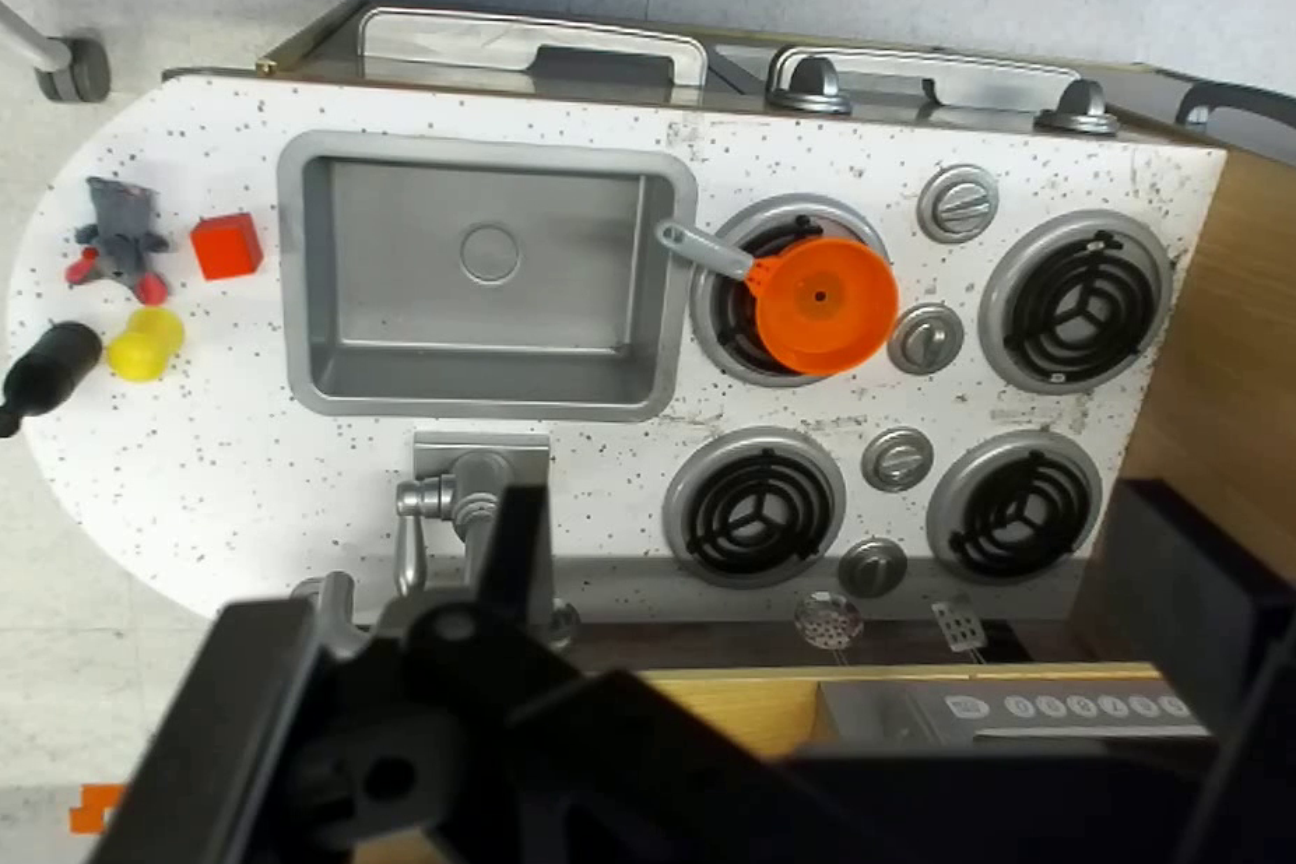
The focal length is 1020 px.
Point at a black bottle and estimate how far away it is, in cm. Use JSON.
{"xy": [49, 371], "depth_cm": 58.5}
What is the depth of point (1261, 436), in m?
0.636
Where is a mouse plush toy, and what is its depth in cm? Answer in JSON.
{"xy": [126, 234], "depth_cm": 57.5}
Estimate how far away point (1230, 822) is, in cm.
7.6
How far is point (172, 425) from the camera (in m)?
0.664
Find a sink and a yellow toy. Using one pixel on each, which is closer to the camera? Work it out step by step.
Sink: at (485, 406), depth: about 68.1 cm
Yellow toy: at (146, 346), depth: about 60.7 cm
Compare the depths: 60.7 < 68.1
Closer: yellow toy
